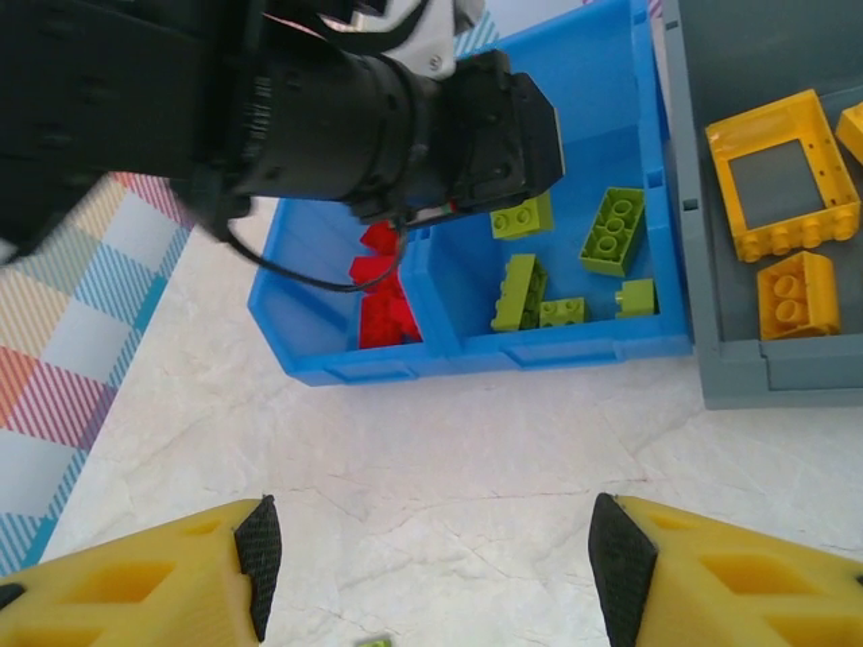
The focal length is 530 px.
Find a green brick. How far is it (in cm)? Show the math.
Position in the image: (610, 250)
Edge pixels: (601, 272), (631, 188)
Apparent size = √((631 − 601)² + (272 − 188)²) = 89 px
True size ≈ 6.8 cm
Distance = focal length × true size / apparent size = 530 × 6.8 / 89 = 40.5 cm
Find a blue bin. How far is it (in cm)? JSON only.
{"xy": [588, 57], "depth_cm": 39.1}
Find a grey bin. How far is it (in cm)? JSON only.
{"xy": [742, 54], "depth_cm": 35.3}
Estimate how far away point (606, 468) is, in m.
0.337
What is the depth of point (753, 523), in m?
0.287
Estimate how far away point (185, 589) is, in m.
0.061
